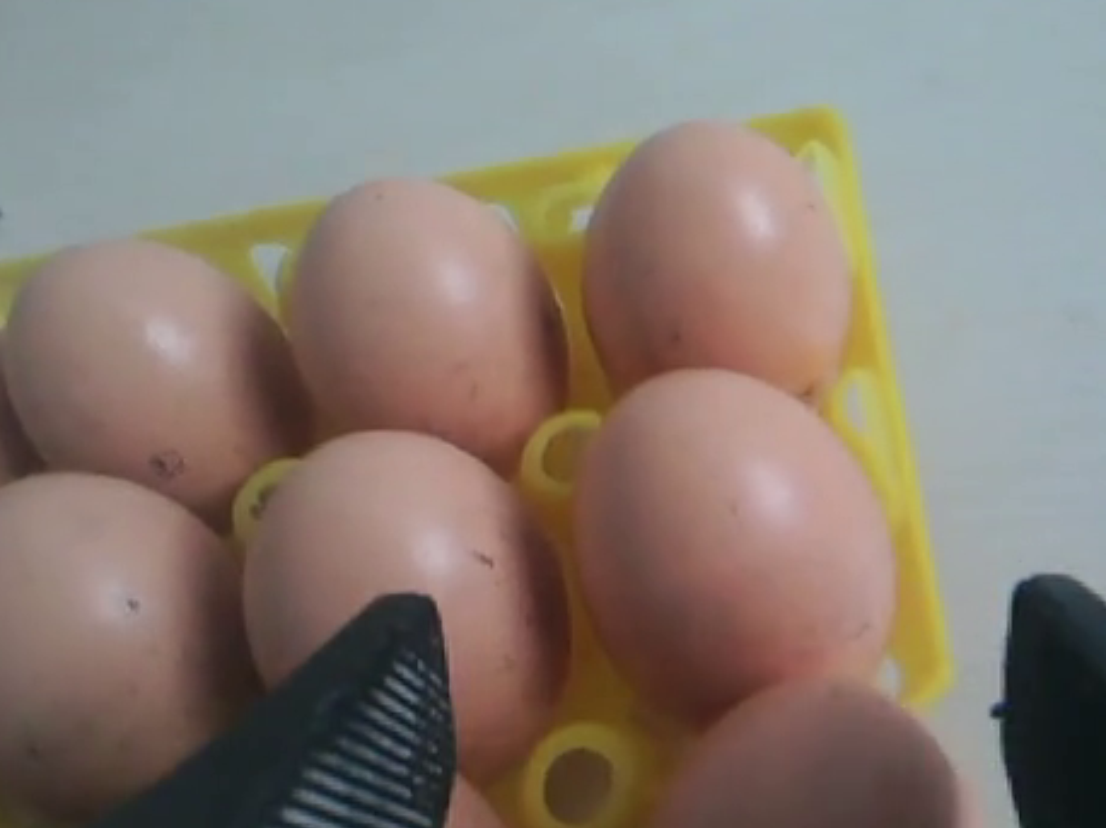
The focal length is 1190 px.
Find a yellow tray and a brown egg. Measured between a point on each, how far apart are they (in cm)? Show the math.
Yellow tray: at (549, 196), depth: about 20.8 cm
Brown egg: at (730, 532), depth: about 14.4 cm
Gap across the image: about 5.7 cm
Depth gap = 20.8 - 14.4 = 6.4 cm
Total distance = sqrt(gap across the image^2 + depth gap^2) = sqrt(5.7^2 + 6.4^2) = 8.6 cm
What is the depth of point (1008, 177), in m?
0.25
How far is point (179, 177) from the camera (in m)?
0.30
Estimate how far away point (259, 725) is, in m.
0.09
